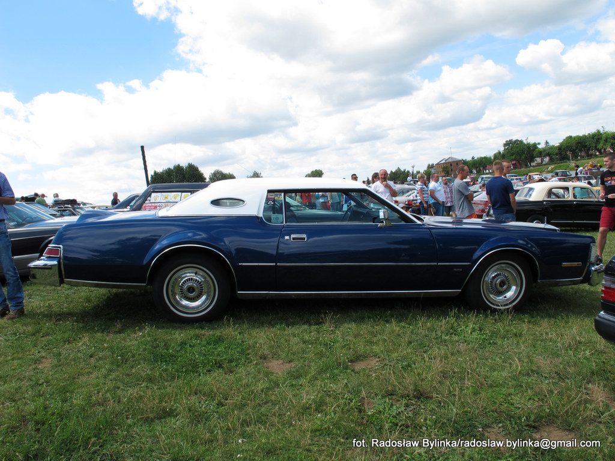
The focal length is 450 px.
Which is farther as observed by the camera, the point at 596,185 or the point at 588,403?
the point at 596,185

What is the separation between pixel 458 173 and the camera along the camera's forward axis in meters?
7.21

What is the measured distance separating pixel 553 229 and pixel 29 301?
6.04 metres

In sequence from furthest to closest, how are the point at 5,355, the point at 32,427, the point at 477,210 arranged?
the point at 477,210
the point at 5,355
the point at 32,427

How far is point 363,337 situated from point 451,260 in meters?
1.25

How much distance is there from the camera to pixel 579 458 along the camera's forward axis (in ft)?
7.26

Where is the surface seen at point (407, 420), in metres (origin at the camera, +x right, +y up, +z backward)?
(0.57, -1.08, -2.55)

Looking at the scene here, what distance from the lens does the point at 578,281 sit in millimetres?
4586

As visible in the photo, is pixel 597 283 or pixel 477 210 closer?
pixel 597 283

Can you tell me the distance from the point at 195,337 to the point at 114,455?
161cm

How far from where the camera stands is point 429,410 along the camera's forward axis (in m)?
2.66

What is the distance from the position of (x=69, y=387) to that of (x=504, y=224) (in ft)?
14.1

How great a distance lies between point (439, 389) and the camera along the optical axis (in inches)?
112

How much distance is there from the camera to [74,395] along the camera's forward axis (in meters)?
2.86

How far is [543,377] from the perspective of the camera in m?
3.06

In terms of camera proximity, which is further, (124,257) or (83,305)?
(83,305)

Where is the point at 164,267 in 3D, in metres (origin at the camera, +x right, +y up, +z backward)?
(-1.36, -0.35, -4.28)

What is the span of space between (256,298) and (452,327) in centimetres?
184

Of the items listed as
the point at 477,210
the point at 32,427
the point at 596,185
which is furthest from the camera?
the point at 596,185

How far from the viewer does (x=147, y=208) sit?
24.9 ft

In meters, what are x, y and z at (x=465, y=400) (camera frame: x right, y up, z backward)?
(0.96, -1.03, -2.72)

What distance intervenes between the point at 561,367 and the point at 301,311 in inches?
93.4

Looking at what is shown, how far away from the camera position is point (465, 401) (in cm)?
271
